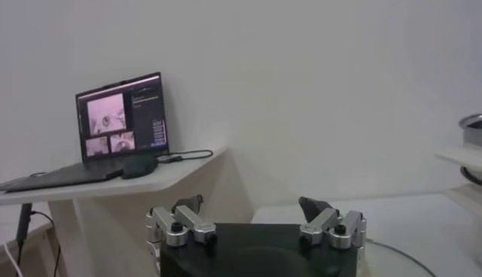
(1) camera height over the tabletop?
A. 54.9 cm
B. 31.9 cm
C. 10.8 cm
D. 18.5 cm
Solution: B
